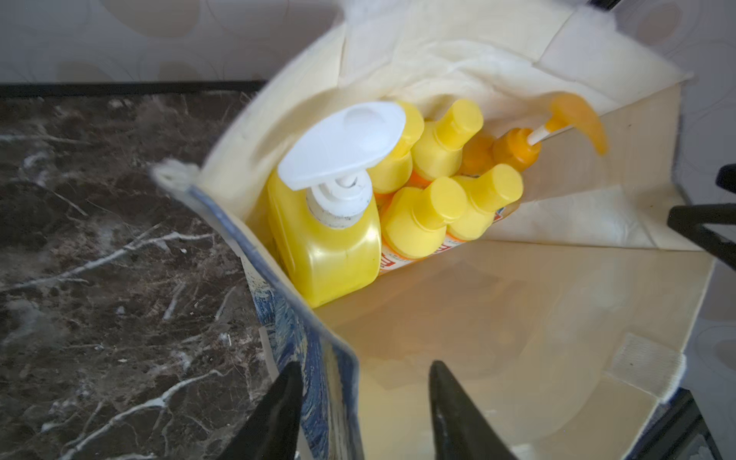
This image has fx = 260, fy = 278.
Input: Next: depth of point column 191, row 329 minus depth of the white pump seen at column 330, row 246. Report lengths in millimetres. Reply in plain English.
Output: In this image, point column 191, row 329 is behind the white pump seen at column 330, row 246 by roughly 148 millimeters.
Input: Pick the nearer of point column 234, row 379 and point column 614, row 66. Reply in plain English.
Output: Measured from the camera, the closer of point column 234, row 379 and point column 614, row 66 is point column 614, row 66.
Input: What's the camera depth reading for point column 277, row 436? Report lengths in millimetres. Reply in plain English.
Output: The depth at point column 277, row 436 is 64 millimeters.
Input: How much larger is the depth of point column 173, row 438 than that of point column 450, row 146? Report lengths in millimetres. Reply in plain English.
Output: Relative to the camera, point column 173, row 438 is deeper than point column 450, row 146 by 66 millimeters.
Input: Depth estimate for point column 113, row 109, please. Report lengths in millimetres. Reply in plain English.
Output: In camera coordinates, point column 113, row 109 has a depth of 342 millimeters.
